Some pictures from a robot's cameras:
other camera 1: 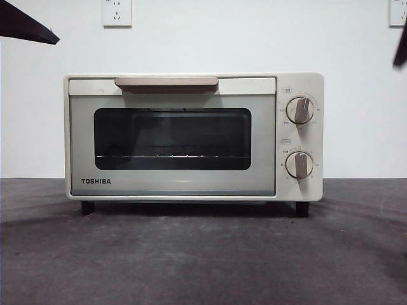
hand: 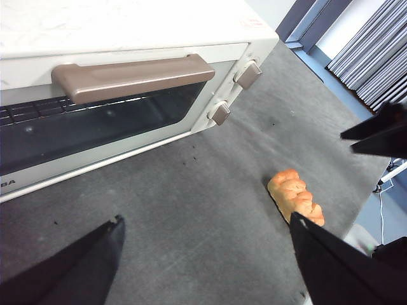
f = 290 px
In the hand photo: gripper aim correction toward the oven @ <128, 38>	6.1 centimetres to the left, 7.5 centimetres up
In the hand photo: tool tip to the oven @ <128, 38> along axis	12.9 centimetres
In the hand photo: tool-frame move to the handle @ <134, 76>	5.6 centimetres to the left, 4.9 centimetres up, 11.8 centimetres forward
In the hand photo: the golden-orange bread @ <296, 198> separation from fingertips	36.7 centimetres
